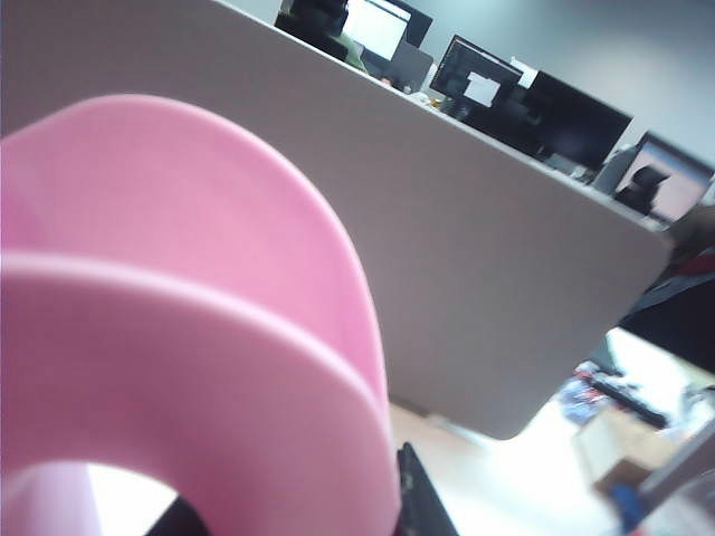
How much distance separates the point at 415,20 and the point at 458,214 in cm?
373.4

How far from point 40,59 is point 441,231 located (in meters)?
0.442

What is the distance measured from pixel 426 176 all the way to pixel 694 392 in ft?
3.242

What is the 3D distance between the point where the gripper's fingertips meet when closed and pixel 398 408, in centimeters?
61.5

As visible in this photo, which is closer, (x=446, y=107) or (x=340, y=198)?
(x=340, y=198)

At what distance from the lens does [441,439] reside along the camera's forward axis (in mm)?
674

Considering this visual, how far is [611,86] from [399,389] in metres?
3.777

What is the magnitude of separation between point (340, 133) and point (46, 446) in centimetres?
45.7

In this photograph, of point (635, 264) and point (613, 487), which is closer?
point (635, 264)

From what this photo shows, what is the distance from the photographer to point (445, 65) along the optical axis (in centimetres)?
339.0

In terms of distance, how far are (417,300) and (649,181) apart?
9.710 ft

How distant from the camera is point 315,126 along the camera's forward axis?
50.0 cm

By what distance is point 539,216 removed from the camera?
0.514m

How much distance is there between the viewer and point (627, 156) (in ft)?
11.322

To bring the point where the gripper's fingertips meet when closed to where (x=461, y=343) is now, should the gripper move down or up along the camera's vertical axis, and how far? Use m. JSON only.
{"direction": "down", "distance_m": 0.056}

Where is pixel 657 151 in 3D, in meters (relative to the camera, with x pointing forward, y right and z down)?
(3.358, 1.930, -0.757)

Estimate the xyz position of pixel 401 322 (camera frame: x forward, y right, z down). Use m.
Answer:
(0.615, 0.046, 0.068)

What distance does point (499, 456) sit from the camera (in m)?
0.700

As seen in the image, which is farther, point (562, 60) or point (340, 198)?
point (562, 60)

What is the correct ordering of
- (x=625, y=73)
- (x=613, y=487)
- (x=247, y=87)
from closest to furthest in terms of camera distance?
(x=247, y=87)
(x=613, y=487)
(x=625, y=73)

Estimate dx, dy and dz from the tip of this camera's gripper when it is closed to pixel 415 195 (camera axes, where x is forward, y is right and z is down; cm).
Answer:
(42.8, 6.2, -11.0)

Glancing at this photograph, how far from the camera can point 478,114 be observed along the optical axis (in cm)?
326.7

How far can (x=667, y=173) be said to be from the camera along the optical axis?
10.736 feet

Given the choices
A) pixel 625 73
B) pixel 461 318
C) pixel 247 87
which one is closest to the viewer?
pixel 247 87

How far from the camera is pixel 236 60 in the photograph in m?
0.479

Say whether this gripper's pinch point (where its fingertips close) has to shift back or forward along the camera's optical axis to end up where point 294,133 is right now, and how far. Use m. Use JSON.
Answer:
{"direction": "forward", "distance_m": 0.412}

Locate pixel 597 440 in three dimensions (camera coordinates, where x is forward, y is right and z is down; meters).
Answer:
(0.753, 0.344, 0.257)
